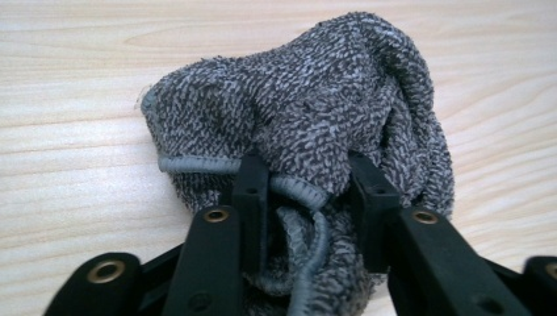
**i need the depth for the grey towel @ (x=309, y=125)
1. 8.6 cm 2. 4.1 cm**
1

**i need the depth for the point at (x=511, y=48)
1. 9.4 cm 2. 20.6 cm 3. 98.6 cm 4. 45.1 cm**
2

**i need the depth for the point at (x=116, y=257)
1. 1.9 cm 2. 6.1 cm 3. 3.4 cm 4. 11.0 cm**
2

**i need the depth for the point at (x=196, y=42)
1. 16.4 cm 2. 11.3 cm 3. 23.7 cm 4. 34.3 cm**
1

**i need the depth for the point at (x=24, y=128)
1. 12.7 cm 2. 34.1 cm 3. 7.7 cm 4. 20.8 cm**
1

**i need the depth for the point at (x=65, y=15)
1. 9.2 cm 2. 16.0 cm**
2

